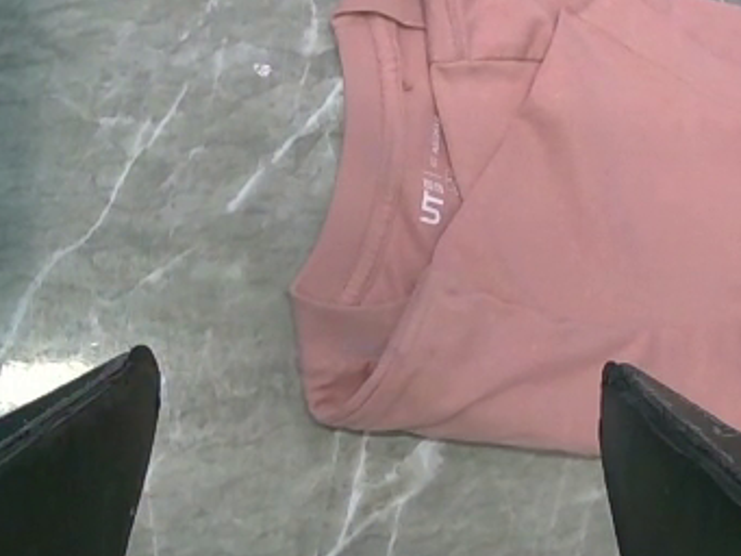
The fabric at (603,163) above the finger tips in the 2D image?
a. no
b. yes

b.

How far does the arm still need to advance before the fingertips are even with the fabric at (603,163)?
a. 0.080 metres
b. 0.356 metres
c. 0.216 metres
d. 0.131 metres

c.

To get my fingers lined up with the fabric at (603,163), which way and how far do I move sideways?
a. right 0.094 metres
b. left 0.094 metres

a.

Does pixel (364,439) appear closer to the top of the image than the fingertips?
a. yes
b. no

b.

